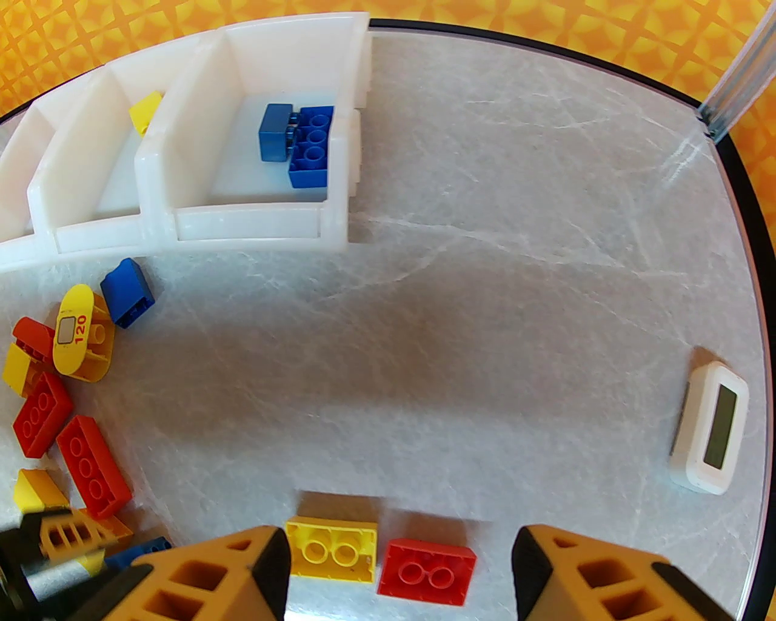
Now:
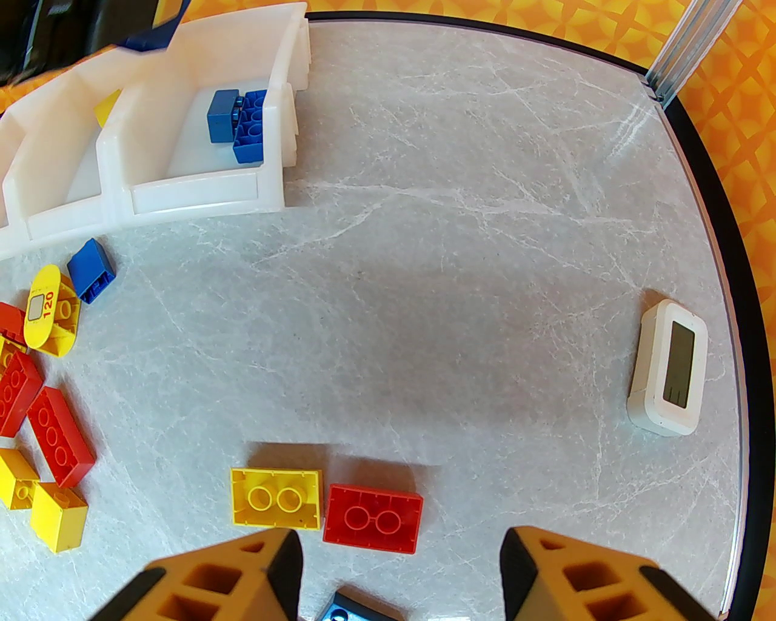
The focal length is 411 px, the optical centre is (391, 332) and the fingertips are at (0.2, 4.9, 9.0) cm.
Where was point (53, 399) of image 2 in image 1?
[86, 429]
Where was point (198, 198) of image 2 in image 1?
[251, 230]
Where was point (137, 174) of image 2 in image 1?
[180, 194]
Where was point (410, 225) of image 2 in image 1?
[476, 272]
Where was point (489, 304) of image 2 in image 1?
[551, 361]
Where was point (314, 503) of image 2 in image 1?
[368, 556]
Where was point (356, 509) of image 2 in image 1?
[411, 565]
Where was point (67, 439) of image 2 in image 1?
[102, 473]
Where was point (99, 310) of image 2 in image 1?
[137, 336]
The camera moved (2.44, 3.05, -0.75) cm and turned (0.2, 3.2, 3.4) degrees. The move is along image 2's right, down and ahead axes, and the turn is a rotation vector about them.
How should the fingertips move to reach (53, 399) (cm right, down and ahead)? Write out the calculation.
Same point in image 1: (86, 429)
Lens distortion: too large to triangulate
Estimated depth ≈ 19.5 cm
Right of the camera ≈ -22.9 cm
Down from the camera ≈ 4.5 cm
Offset = (right, down, depth) − fingertips = (-22.9, 4.5, 19.5) − (0.2, 4.9, 9.0) = (-23.1, -0.4, 10.5) cm
Between the fingers? no
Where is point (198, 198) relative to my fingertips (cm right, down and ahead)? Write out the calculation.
Same point in image 1: (251, 230)
Lens distortion: too large to triangulate
Estimated depth ≈ 21.8 cm
Right of the camera ≈ -11.8 cm
Down from the camera ≈ -8.2 cm
Offset = (right, down, depth) − fingertips = (-11.8, -8.2, 21.8) − (0.2, 4.9, 9.0) = (-12.0, -13.1, 12.8) cm
Between the fingers? no
